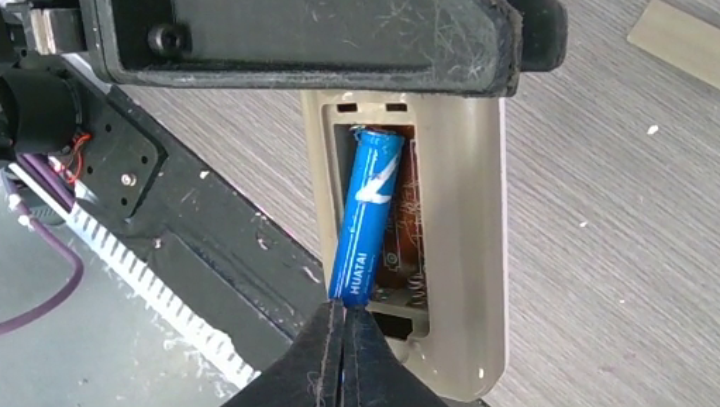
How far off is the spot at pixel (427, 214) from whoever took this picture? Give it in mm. 135 millimeters
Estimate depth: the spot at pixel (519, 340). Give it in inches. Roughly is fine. 15 inches
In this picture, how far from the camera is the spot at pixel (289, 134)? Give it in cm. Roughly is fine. 41 centimeters
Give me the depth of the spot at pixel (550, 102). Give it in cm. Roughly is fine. 35 centimeters
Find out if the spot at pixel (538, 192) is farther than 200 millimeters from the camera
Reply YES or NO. YES
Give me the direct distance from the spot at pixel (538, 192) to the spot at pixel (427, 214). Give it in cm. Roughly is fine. 24 centimeters
